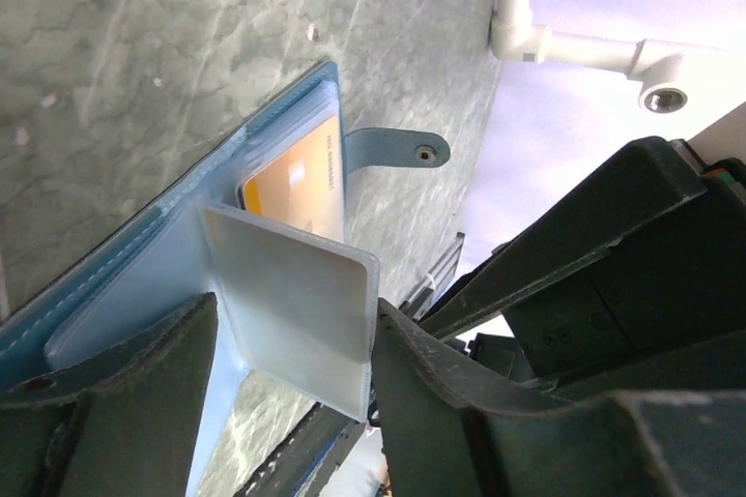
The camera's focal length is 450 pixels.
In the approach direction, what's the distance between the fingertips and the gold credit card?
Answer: approximately 37 mm
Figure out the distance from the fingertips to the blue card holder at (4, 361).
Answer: approximately 80 mm
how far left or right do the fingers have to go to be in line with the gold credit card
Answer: left 1 mm
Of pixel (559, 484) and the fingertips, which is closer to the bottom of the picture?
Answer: pixel (559, 484)
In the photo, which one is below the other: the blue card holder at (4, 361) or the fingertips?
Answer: the blue card holder at (4, 361)
